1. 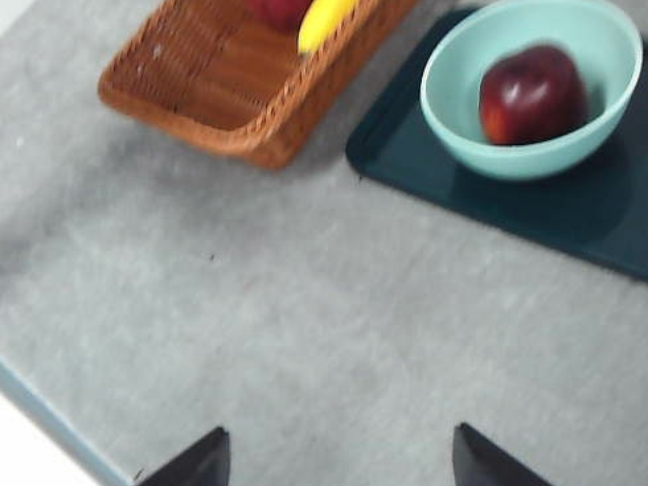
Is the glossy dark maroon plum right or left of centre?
right

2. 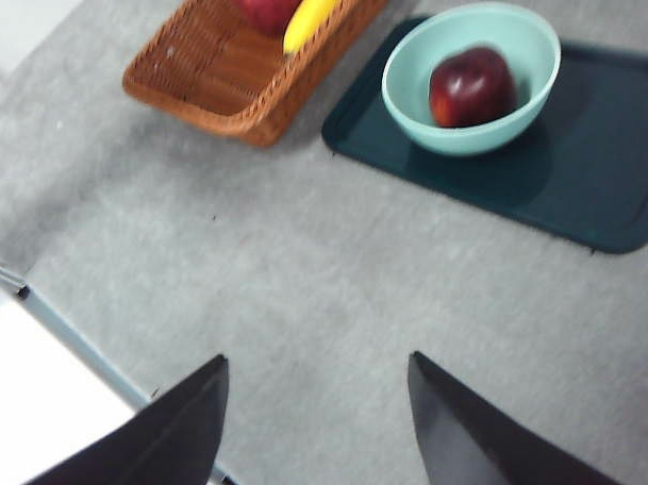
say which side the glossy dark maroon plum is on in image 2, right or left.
right

